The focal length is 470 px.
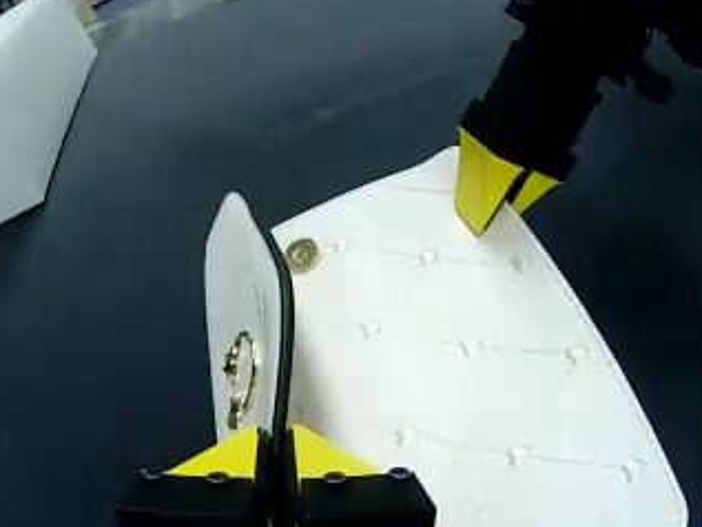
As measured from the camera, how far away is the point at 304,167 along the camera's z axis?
0.33m

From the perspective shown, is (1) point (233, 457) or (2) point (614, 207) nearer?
(1) point (233, 457)

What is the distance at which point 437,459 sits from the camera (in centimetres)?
15.3

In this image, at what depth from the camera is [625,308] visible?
221 millimetres

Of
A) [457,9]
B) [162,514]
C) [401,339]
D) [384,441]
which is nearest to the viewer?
[162,514]

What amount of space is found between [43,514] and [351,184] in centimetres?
28.8

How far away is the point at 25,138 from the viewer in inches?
14.85

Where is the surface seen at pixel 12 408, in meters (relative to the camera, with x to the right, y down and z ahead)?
(-0.226, 0.101, 0.246)

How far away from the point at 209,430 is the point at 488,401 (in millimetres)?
142

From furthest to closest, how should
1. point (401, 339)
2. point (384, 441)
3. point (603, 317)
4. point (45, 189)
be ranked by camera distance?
point (45, 189), point (603, 317), point (401, 339), point (384, 441)

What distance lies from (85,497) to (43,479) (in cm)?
3.7

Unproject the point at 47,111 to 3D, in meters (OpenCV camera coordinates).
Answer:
(-0.341, -0.178, 0.435)

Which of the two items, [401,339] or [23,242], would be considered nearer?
[401,339]

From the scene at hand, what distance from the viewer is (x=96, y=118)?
47.1cm

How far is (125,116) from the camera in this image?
1.486ft

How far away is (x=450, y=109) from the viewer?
0.34 meters

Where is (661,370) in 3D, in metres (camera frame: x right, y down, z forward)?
(0.161, 0.053, 0.197)

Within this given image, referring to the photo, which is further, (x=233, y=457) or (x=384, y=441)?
(x=384, y=441)

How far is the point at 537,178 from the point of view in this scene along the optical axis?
19.0 cm

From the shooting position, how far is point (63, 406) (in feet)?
0.80

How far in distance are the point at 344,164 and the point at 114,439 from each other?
234 millimetres

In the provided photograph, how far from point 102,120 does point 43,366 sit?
1.039 feet

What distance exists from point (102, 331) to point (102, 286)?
1.59 inches
